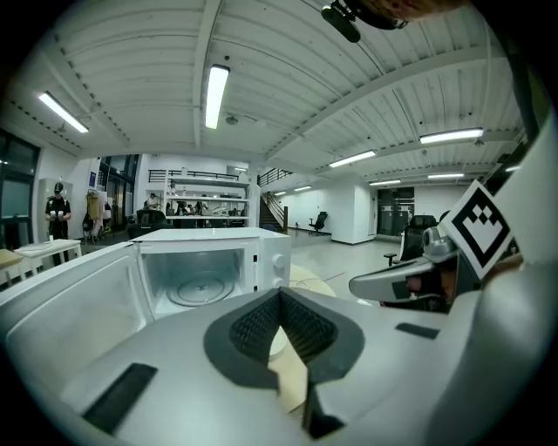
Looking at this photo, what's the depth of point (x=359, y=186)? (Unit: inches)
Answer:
181.4 inches, roughly.
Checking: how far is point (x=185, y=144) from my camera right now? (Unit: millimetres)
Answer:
2669 millimetres from the camera.
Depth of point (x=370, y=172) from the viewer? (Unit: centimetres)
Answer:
The camera is 440.4 centimetres from point (x=370, y=172).
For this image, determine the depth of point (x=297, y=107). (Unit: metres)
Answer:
The depth is 1.819 metres.
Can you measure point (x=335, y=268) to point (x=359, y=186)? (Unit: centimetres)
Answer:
Estimated: 371.8 centimetres.
